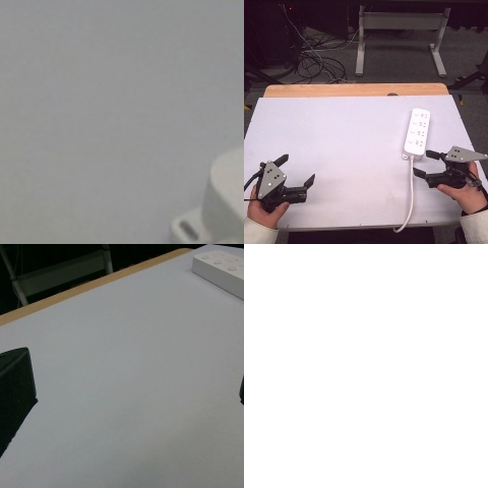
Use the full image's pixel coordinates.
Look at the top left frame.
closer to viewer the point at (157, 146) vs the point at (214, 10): The point at (157, 146).
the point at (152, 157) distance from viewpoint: 9.3 inches.
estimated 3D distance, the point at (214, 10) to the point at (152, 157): 6.4 inches.
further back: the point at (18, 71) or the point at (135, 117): The point at (18, 71).
